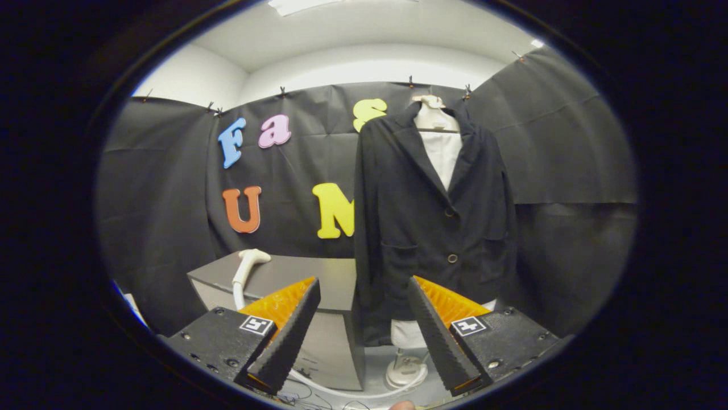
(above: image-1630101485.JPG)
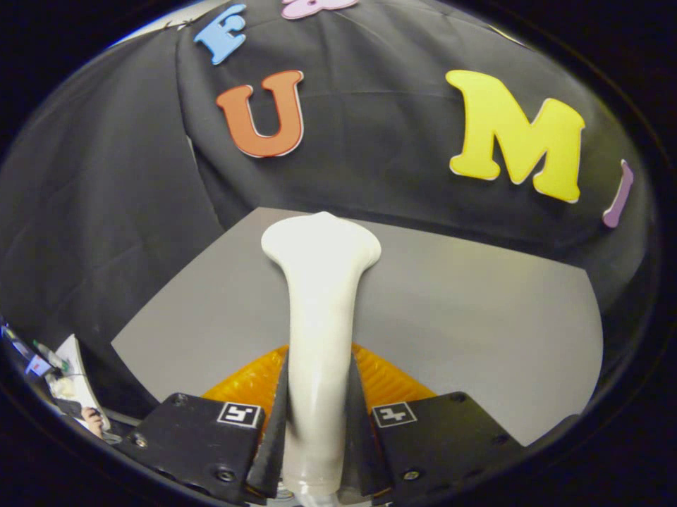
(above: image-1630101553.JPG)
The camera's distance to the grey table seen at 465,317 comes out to one hundred sixty-five millimetres.
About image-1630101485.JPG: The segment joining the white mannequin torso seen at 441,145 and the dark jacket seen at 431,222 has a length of two hundred thirty-three millimetres.
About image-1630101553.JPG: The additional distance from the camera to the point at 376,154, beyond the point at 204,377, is three hundred sixty-three millimetres.
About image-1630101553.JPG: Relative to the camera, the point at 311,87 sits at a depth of three hundred eighty-three millimetres.
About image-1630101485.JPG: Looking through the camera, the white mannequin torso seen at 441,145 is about four hundred thirty-one millimetres away.
